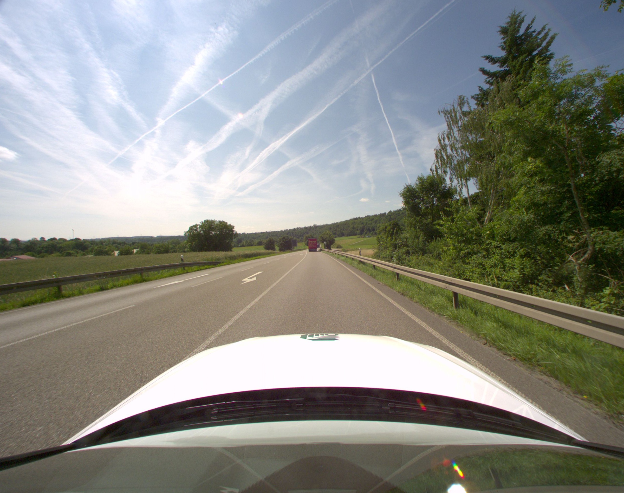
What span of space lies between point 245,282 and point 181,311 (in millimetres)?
4583

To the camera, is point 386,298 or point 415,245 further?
point 415,245

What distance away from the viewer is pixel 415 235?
65.1 feet

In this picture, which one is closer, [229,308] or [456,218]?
[229,308]

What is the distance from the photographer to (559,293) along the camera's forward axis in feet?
21.9

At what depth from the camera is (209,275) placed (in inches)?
573

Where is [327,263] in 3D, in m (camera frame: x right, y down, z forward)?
(0.95, 1.57, 19.98)

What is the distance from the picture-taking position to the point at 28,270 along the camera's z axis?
69.8 ft

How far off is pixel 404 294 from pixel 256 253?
1482 inches

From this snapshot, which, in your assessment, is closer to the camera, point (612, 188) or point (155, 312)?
point (155, 312)

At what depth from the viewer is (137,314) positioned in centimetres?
569

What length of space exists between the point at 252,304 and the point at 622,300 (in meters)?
10.1

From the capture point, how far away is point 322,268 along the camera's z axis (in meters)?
15.8

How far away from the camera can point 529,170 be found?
6.89m

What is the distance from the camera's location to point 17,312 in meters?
6.82

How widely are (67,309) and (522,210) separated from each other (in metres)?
14.9

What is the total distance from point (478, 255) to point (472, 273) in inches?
32.6

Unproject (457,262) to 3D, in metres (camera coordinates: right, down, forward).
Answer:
(7.09, 0.87, 11.74)

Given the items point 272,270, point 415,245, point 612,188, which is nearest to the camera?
point 612,188

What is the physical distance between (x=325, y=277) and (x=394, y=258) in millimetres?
10872

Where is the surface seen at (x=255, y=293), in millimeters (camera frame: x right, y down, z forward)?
(-2024, 1585, 7741)

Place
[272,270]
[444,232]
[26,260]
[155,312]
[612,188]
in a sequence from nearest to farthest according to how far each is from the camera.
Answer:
[155,312] → [612,188] → [444,232] → [272,270] → [26,260]

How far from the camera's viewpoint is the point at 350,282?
9620 mm
